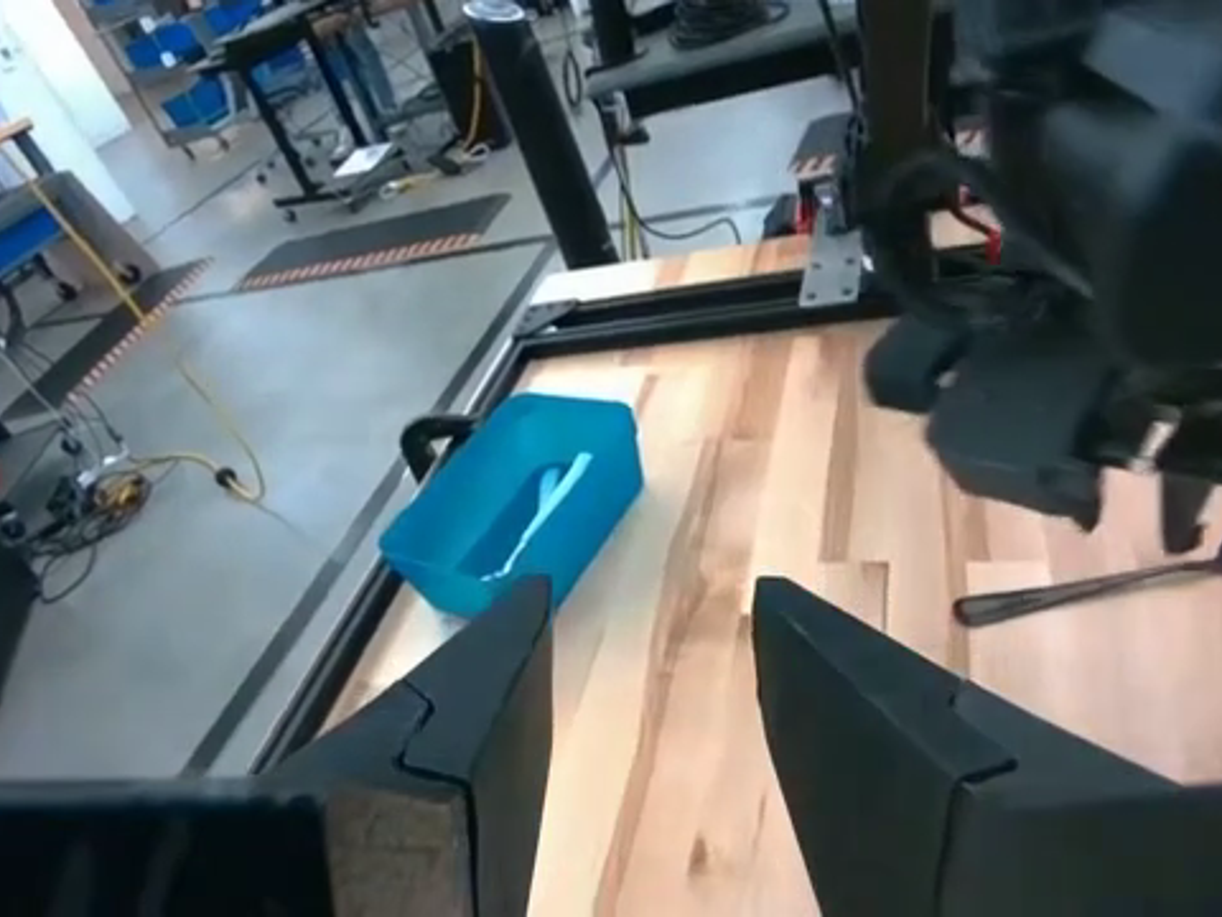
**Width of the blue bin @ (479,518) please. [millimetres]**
around 198 millimetres

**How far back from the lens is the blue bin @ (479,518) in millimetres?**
around 660 millimetres

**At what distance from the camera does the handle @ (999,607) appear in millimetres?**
around 461 millimetres

